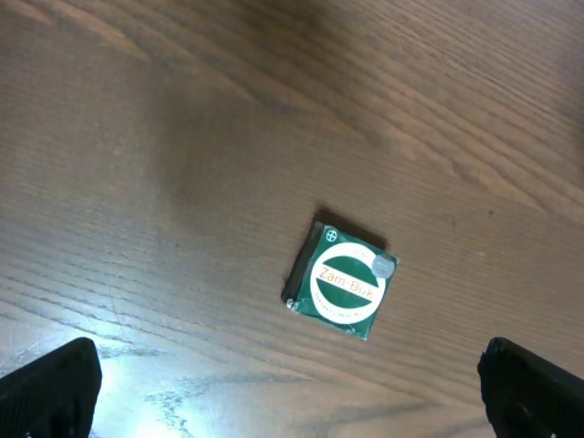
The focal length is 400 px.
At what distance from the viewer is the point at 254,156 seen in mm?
277

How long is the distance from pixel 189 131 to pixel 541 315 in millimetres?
338

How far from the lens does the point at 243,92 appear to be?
274 millimetres

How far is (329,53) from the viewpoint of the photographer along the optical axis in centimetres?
29.3

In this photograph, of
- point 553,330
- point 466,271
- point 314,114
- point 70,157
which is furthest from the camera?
point 553,330

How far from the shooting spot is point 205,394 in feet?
0.875

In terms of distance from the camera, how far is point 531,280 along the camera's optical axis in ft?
1.155

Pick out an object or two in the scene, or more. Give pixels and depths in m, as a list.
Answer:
- green square packet [341, 280]: 0.269 m

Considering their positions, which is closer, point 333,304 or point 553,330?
point 333,304

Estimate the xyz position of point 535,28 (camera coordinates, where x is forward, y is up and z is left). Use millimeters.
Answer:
(354, 169, -216)

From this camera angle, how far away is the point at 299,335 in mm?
287

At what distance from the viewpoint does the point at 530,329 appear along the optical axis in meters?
0.352

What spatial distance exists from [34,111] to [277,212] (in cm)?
16.4

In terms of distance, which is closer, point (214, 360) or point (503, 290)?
point (214, 360)

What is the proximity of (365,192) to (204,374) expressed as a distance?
0.173 m

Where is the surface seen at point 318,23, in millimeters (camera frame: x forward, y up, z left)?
(291, 142, -19)

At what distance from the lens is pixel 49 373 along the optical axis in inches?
2.98

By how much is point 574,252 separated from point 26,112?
451 mm
